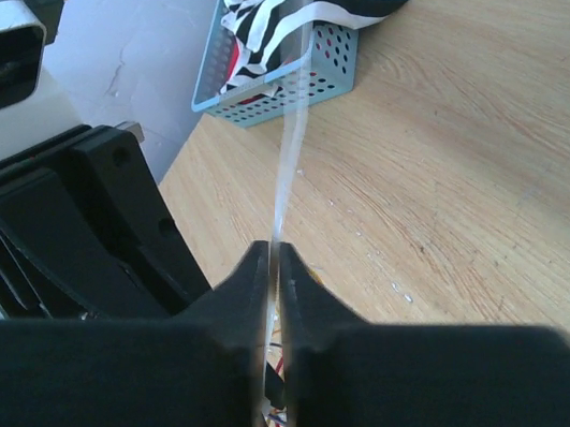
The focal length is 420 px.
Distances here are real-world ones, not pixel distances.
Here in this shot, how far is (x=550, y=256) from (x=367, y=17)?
0.993 feet

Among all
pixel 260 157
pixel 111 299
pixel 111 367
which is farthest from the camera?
pixel 260 157

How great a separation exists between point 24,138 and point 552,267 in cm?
30.4

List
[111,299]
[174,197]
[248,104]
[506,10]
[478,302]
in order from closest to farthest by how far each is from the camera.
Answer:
[111,299], [478,302], [506,10], [248,104], [174,197]

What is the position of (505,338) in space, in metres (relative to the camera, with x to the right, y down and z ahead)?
(0.018, 0.010, 0.034)

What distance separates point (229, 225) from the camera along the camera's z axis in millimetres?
552

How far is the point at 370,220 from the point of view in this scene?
1.288 feet

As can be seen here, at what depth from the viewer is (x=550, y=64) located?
0.315 m

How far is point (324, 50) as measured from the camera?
1.379ft

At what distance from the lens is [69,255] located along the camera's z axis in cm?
14.2

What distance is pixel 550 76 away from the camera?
313 mm

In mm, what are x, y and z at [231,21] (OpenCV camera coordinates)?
(-72, -258, 557)

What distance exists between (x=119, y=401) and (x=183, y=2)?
28.94 inches

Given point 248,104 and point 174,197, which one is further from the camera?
point 174,197

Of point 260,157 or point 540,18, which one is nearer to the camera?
point 540,18

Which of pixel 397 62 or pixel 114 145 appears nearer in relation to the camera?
pixel 114 145

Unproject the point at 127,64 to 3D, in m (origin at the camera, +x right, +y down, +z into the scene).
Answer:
(-0.256, -0.241, 0.673)

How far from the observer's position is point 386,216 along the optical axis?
0.381 meters

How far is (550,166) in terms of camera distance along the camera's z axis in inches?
11.57

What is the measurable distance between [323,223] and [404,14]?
240 millimetres

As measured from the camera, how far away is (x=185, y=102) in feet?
2.466

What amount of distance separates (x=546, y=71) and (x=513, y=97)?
28 millimetres

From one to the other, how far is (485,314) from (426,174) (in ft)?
0.417
